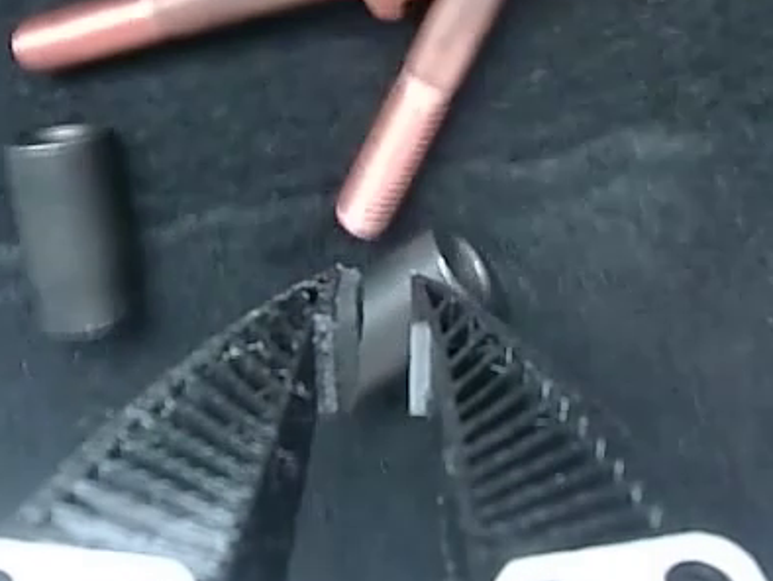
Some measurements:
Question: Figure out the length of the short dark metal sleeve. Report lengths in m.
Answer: 0.039 m

